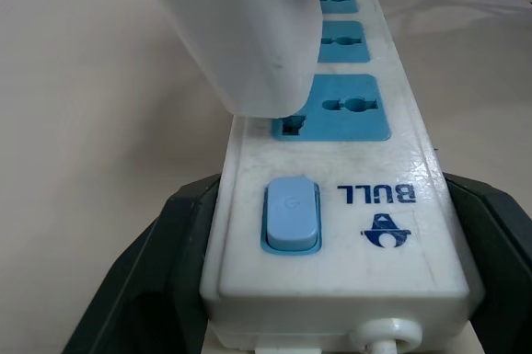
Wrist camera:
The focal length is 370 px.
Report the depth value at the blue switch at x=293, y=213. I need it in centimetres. 7.8 centimetres.
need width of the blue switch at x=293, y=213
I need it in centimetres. 1.2 centimetres.
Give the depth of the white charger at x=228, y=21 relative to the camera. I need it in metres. 0.062 metres.
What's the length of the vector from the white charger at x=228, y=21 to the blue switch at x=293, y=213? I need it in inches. 1.6 inches.
